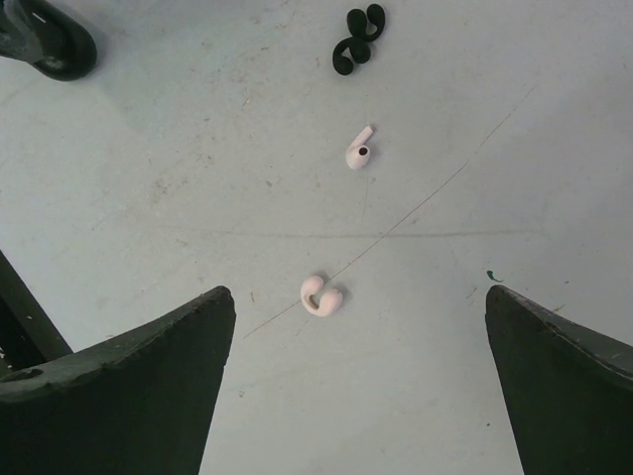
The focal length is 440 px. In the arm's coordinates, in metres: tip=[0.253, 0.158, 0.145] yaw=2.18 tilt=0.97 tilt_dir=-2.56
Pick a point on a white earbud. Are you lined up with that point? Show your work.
White earbud: at (322, 310)
Where the gripper would land if it went straight down: (352, 288)
Error right in the picture ≈ -0.019 m
Error up in the picture ≈ -0.013 m
Picture right, in the arm's axes = (cos(yaw), sin(yaw)) = (cos(2.18), sin(2.18)) = (-0.572, 0.820)
Picture up, in the arm's axes = (-sin(yaw), cos(yaw)) = (-0.820, -0.572)
Move = error right × picture right + error up × picture up = -0.019 × (-0.572, 0.820) + (-0.013) × (-0.820, -0.572) = (0.022, -0.008) m
Target = tip + move = (0.253, 0.158) + (0.022, -0.008) = (0.275, 0.150) m
Length of the move = √(0.022² + (-0.008)²) = 0.023 m
Lined up (within 0.02 m)? 0.023 ≥ 0.02, so no
